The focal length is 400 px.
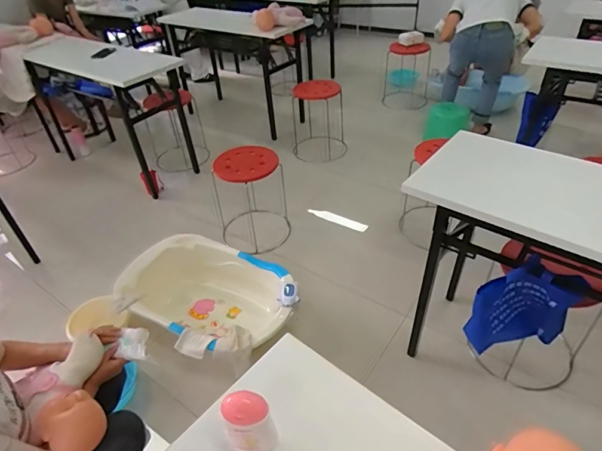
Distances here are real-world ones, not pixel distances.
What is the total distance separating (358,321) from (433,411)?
16.87 inches

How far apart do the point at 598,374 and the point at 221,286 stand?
1.461 m

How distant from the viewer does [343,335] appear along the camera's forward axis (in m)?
1.654

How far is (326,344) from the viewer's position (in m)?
1.632

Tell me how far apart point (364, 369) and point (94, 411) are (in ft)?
3.036

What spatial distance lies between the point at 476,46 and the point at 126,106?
1977 millimetres

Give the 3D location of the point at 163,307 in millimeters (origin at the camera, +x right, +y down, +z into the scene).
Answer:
(-581, 347, 1691)

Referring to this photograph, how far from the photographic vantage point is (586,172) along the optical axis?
1.085 meters

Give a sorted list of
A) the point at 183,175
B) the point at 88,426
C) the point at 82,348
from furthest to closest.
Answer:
the point at 183,175, the point at 82,348, the point at 88,426

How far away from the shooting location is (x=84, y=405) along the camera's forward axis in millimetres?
870

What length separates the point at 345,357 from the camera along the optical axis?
1551mm

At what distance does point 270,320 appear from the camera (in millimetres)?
1465

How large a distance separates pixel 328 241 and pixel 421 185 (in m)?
0.889

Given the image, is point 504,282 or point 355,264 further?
point 355,264

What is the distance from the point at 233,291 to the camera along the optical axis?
5.702 ft

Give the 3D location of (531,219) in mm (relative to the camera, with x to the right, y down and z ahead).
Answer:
(629, -17, 1105)

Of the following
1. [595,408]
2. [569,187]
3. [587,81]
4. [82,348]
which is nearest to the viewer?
[82,348]

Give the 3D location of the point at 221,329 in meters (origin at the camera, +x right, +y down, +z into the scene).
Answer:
(-0.322, 0.419, 1.621)

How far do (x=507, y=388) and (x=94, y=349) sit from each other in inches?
53.30

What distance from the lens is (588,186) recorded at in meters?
1.079

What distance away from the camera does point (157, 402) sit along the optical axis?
1474mm

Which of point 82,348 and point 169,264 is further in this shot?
point 169,264

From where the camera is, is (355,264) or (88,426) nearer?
(88,426)
